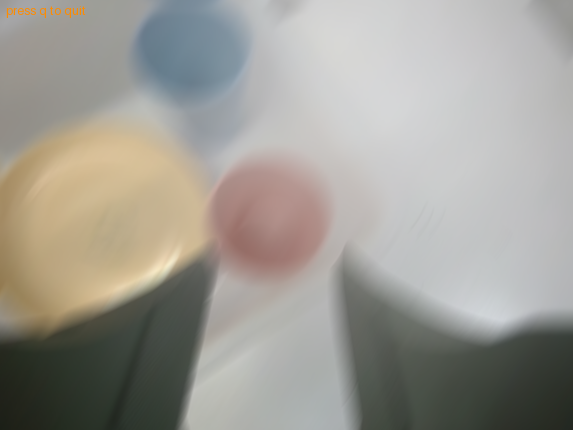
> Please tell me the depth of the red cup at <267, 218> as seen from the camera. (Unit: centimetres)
35.8 cm
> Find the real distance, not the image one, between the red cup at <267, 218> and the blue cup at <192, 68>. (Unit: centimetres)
15.6 cm
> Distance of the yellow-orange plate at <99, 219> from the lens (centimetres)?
33.0 cm
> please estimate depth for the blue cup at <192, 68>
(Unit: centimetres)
31.5 cm
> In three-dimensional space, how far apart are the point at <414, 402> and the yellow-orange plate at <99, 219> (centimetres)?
33.6 cm
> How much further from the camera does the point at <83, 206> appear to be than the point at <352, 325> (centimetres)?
22.0 cm
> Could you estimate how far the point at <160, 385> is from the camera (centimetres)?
9.0 cm
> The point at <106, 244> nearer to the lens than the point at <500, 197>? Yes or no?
yes
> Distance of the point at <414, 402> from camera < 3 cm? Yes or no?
no
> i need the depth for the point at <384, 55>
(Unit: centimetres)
41.3 cm
